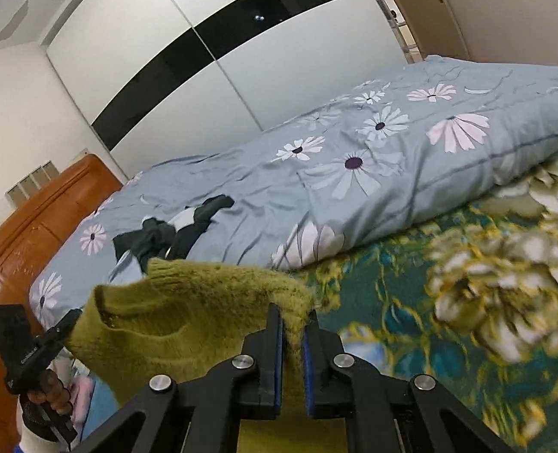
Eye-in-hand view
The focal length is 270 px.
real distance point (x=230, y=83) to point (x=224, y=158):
22.3 in
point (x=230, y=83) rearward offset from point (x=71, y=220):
13.5 in
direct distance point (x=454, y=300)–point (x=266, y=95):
60.8 in
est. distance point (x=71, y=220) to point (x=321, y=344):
59.4 in
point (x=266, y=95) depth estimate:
57.8 in
